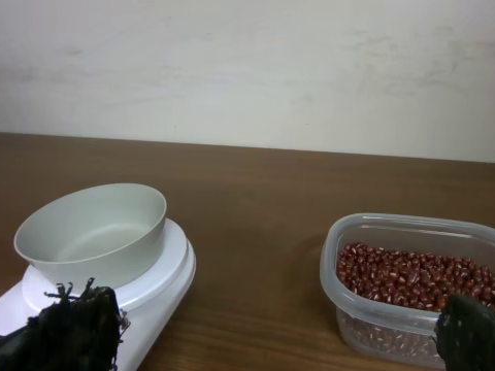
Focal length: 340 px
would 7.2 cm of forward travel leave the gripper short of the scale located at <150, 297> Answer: Yes.
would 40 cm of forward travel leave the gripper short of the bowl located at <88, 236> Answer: No.
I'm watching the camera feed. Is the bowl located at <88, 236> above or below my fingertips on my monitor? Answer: Above.
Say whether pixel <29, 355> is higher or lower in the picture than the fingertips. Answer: Lower.
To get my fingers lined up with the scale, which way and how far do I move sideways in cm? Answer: Left by 11.3 cm.
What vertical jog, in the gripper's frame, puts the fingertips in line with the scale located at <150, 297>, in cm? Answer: Down by 13.1 cm.
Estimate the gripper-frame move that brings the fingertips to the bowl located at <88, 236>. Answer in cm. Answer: Left by 19.8 cm; down by 11.5 cm; forward by 21.0 cm.
